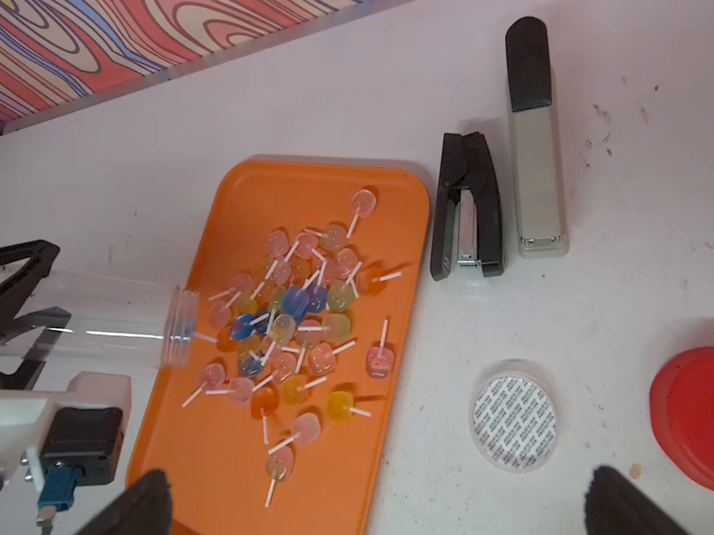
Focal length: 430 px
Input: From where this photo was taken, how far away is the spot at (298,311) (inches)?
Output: 14 inches
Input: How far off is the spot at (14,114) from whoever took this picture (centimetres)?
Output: 69 centimetres
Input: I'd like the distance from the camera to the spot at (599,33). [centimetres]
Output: 32 centimetres
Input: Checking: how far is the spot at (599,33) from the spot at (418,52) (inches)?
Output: 6 inches
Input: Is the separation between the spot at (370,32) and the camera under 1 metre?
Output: yes
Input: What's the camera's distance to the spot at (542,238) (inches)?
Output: 11 inches
